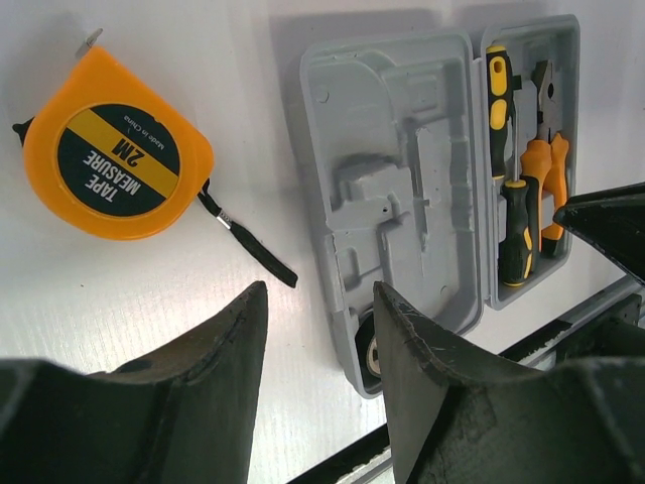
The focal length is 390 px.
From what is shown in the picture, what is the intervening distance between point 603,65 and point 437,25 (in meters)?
0.23

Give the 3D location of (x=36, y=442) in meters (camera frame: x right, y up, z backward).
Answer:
(-0.026, -0.018, -0.035)

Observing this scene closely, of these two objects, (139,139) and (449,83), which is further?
(449,83)

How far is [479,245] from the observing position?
10.82 inches

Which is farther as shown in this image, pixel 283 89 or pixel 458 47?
pixel 458 47

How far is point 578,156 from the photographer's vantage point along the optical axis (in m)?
0.37

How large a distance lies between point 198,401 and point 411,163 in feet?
0.65

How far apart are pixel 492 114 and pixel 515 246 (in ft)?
0.34

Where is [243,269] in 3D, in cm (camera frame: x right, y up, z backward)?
(-4.2, -1.4, -20.1)

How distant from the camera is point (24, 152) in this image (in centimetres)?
12.9

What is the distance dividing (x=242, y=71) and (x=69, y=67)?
2.72 inches

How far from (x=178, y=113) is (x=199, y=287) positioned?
0.268 ft

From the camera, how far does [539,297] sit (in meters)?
0.39

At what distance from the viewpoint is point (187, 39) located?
0.17 m

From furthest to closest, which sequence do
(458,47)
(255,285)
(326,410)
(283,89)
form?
1. (326,410)
2. (458,47)
3. (283,89)
4. (255,285)

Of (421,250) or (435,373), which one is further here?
(421,250)

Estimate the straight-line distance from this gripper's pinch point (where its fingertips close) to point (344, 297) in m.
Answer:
0.07

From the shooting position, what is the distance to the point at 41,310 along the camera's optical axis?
15.6 centimetres

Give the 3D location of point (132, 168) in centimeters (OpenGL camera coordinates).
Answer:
(-7.2, 2.8, -14.6)

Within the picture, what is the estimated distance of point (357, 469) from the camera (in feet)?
0.93

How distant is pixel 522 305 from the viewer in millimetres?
369

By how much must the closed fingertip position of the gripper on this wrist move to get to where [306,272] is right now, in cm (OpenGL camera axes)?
(-0.8, 0.1, -7.5)

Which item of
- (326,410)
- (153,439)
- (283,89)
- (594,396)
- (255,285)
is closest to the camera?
(594,396)

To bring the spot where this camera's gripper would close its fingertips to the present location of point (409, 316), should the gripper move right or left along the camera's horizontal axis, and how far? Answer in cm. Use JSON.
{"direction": "right", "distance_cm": 2.5}

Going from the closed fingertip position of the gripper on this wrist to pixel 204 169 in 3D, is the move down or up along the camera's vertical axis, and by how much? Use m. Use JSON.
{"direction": "up", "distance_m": 0.049}

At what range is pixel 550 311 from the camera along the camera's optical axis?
1.329 ft

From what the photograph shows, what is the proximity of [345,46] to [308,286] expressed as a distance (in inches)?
4.98
